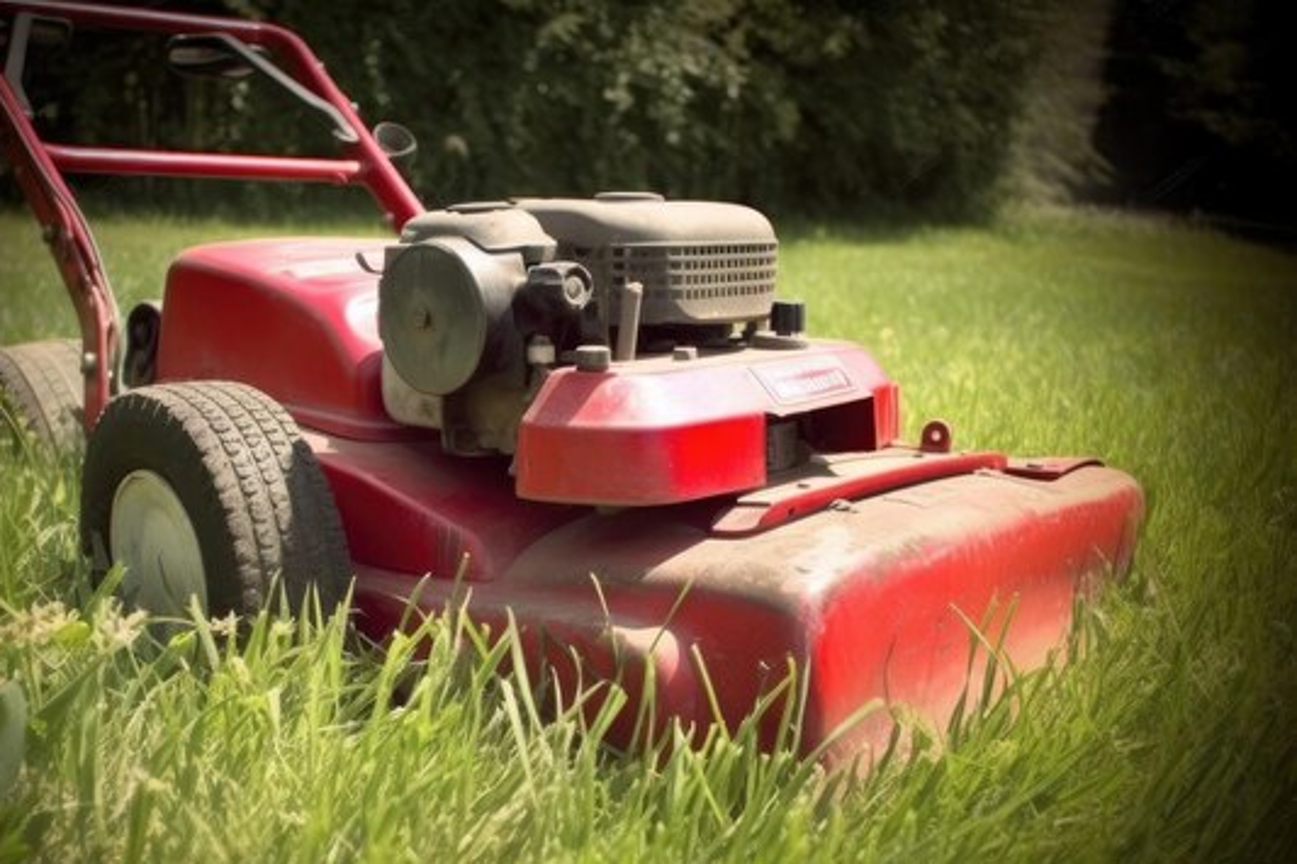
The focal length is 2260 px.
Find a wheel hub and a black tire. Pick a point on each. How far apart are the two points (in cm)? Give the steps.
Wheel hub: at (156, 546), depth ≈ 166.9 cm
Black tire: at (212, 500), depth ≈ 156.5 cm
Gap in the image plane ≈ 6.6 cm
Depth gap = 166.9 - 156.5 = 10.4 cm
Distance = √(gap in the image plane² + depth gap²) = √(6.6² + 10.4²) = 12.3 cm
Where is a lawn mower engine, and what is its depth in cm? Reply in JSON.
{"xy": [624, 349], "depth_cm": 154.1}
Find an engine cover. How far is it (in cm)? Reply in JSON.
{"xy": [558, 300], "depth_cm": 152.5}
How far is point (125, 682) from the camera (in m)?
1.511
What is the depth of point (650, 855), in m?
1.281
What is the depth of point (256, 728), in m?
1.428
